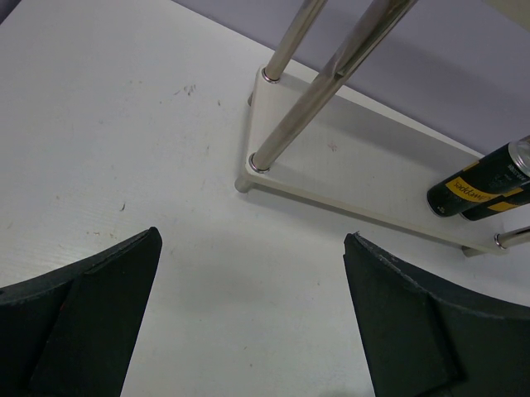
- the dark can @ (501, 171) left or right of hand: Right.
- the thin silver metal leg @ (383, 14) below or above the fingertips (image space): Above.
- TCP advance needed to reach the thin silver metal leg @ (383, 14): 6.3 in.
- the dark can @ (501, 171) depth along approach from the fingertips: 8.5 in.
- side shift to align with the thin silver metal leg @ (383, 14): 3.4 in to the right.
